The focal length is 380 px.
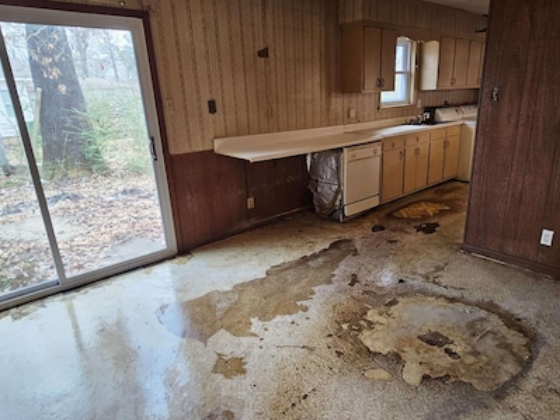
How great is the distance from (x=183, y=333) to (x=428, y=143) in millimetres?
3860

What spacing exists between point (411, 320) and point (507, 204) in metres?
1.32

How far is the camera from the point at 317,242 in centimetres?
360

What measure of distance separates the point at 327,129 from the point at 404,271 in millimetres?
2066

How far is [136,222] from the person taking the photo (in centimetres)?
334

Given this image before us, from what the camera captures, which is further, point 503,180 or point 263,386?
point 503,180

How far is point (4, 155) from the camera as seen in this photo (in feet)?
8.41

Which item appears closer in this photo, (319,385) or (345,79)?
(319,385)

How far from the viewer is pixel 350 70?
167 inches

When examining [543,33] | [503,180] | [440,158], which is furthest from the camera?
[440,158]

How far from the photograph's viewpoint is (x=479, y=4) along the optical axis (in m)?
4.84

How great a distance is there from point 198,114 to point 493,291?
2711 millimetres

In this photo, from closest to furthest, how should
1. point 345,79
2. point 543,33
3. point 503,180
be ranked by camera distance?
point 543,33
point 503,180
point 345,79

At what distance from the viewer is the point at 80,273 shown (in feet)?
9.94

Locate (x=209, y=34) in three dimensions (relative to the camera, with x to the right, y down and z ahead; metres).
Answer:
(-0.58, -1.48, 3.24)

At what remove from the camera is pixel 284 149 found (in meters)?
3.46

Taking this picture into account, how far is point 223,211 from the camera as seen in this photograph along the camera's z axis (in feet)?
12.3

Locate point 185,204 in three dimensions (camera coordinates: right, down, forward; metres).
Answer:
(-0.83, -0.05, 3.45)

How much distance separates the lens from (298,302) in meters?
2.60

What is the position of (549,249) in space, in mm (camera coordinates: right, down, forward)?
(2007, 293, 2717)

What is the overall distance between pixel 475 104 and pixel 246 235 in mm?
4877

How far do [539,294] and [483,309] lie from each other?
1.60ft

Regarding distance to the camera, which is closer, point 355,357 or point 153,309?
point 355,357
